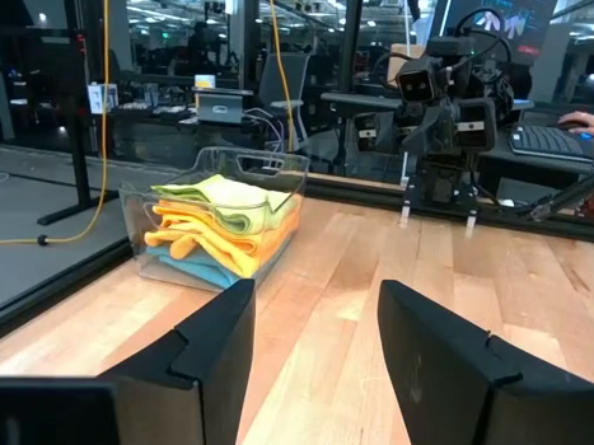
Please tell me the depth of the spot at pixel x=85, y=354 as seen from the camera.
Approximately 0.336 metres.
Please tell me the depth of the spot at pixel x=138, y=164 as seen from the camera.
Approximately 3.387 metres.
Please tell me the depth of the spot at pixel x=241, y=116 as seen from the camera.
Approximately 2.160 metres.
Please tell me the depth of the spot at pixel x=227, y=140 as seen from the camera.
Approximately 2.255 metres.
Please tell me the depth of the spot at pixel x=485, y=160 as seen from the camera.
Approximately 0.977 metres.
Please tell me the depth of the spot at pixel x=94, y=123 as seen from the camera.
Approximately 2.535 metres.
